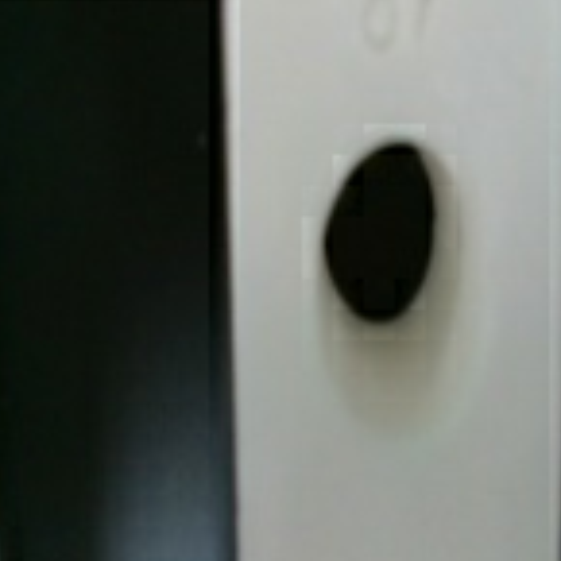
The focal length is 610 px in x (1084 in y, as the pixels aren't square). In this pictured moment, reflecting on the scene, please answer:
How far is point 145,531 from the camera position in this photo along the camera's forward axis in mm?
97

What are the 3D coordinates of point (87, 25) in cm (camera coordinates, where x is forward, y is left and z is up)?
(9.0, 2.7, 2.0)

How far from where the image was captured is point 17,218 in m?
0.092

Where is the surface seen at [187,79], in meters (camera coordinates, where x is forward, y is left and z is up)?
(0.089, 0.013, 0.016)

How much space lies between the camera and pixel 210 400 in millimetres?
94

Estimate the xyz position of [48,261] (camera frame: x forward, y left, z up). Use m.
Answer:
(0.094, 0.034, 0.001)

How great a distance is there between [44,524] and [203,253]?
0.116ft

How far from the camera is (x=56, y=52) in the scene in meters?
0.090

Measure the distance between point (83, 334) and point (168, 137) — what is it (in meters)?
0.021

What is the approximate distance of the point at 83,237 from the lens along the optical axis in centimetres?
9.4

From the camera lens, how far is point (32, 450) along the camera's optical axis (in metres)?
0.098

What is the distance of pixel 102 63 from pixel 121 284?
0.059ft

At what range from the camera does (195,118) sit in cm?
9.0

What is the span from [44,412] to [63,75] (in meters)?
0.029

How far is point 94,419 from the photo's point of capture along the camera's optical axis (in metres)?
0.096

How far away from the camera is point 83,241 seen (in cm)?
9.4
